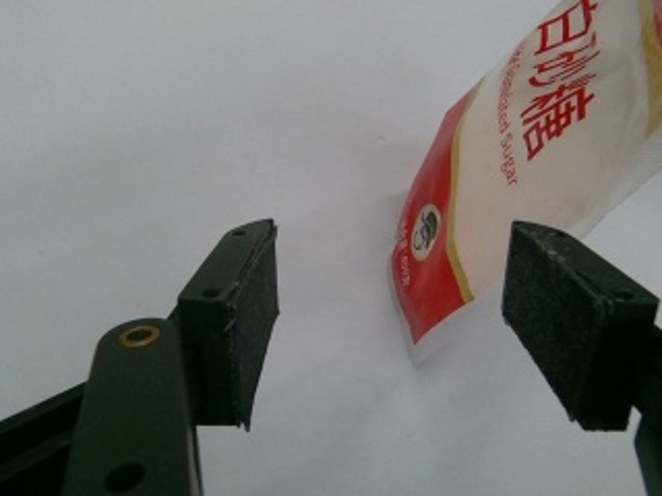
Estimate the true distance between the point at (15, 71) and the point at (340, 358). About 202 millimetres, straight-line.
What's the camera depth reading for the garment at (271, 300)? No garment in view, so I can't say.
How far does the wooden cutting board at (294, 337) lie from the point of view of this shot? I can't see the wooden cutting board here.
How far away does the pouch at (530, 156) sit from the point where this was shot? Its depth is about 124 millimetres.
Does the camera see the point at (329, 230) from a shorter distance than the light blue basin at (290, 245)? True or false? The camera can't see the light blue basin from here.
